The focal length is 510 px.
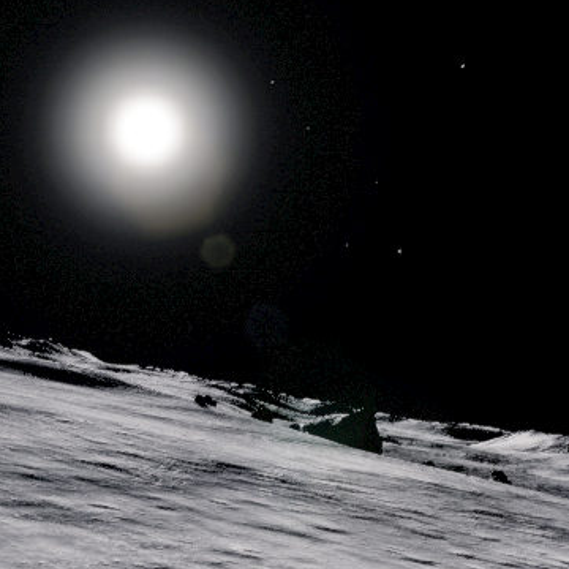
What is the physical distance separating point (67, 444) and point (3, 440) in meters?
2.62

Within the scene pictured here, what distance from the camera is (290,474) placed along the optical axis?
2546cm

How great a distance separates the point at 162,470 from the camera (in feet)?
62.1

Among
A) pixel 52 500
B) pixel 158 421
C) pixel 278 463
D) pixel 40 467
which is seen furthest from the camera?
pixel 158 421

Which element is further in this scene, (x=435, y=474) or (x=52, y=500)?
(x=435, y=474)

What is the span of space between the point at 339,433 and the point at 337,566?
209 ft

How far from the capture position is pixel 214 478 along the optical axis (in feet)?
64.8

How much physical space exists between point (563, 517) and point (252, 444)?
20.3m

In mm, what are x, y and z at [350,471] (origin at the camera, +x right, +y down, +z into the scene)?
(4029, 12295, 33122)

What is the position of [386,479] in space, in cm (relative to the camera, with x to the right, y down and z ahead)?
(632, 1272, 3312)

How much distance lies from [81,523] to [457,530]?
15496 mm

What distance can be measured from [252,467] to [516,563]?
12.5 metres

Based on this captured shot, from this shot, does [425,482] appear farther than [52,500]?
Yes

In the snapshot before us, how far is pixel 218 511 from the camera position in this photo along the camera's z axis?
14349 millimetres

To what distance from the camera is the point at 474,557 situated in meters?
16.0

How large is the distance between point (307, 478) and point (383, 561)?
1330 cm

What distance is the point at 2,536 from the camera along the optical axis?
8473mm

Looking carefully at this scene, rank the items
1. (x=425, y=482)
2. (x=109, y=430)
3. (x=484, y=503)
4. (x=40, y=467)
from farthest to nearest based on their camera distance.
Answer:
(x=425, y=482) > (x=484, y=503) > (x=109, y=430) > (x=40, y=467)

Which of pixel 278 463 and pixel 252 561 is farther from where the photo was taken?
pixel 278 463

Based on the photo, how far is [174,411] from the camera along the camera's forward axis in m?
55.7

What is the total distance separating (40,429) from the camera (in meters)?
22.3

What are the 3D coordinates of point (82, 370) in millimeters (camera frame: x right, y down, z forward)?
(-30646, 13469, 73543)

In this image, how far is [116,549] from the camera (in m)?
9.17
